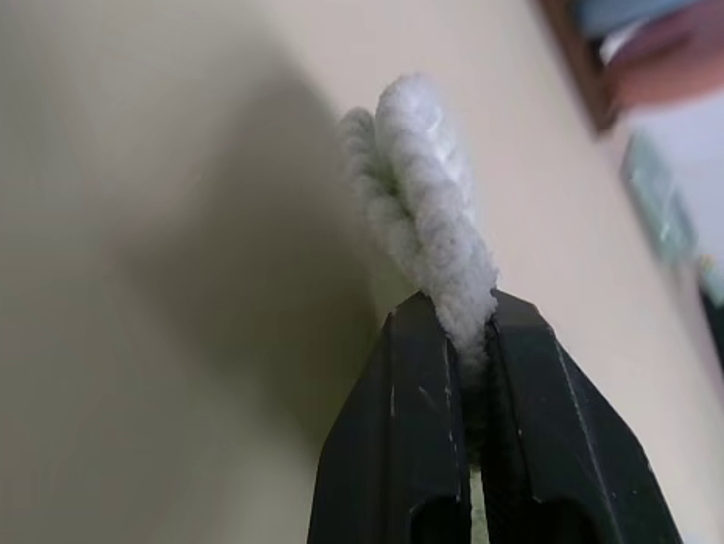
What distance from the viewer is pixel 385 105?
9.6 centimetres

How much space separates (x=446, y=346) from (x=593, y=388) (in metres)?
0.018

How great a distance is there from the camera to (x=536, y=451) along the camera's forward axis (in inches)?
2.43

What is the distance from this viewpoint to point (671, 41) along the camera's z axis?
493 millimetres

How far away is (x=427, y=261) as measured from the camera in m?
0.083

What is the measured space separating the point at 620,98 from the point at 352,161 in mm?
454

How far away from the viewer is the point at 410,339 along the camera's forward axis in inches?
2.93

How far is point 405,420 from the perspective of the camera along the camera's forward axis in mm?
65

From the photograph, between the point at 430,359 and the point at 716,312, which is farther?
the point at 716,312

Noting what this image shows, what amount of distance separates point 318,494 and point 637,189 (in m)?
0.642

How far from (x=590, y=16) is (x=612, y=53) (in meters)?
0.101

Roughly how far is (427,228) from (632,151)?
707mm

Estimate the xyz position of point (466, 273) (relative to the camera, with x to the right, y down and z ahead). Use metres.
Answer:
(0.014, 0.000, 0.079)

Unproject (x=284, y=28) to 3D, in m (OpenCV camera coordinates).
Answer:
(-0.022, -0.068, 0.170)

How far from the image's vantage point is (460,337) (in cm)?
7.6

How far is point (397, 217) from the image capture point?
0.307ft

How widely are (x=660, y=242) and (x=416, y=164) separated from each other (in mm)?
629

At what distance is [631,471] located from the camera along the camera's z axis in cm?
6.2

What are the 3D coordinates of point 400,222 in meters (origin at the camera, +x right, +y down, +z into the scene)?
(0.006, -0.008, 0.092)
